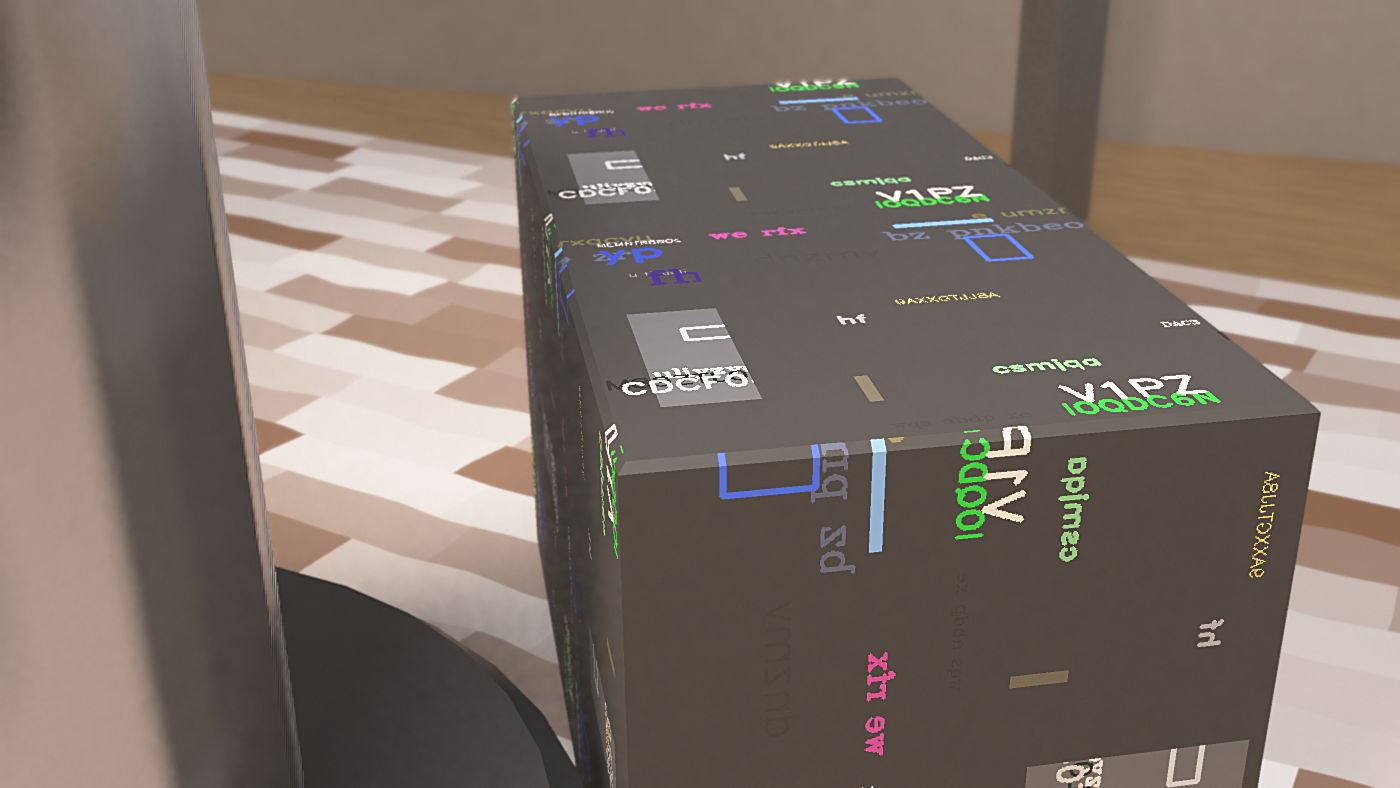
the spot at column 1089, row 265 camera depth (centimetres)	16.9
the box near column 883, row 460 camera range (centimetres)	13.1
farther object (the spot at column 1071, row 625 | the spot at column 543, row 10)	spot at column 543, row 10
